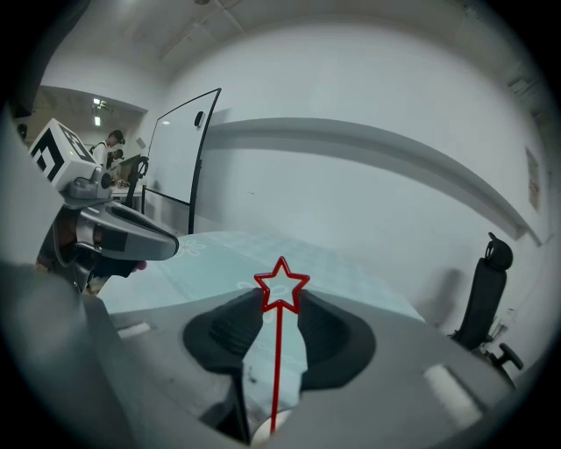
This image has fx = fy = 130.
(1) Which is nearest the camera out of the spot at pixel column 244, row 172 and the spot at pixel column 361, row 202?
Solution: The spot at pixel column 361, row 202
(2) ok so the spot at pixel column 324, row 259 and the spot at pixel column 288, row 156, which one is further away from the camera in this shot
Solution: The spot at pixel column 288, row 156
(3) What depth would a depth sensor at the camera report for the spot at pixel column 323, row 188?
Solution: Approx. 81.8 cm
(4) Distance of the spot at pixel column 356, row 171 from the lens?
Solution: Approx. 73.4 cm
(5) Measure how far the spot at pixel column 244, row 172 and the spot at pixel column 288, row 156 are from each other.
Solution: Approx. 38.1 cm
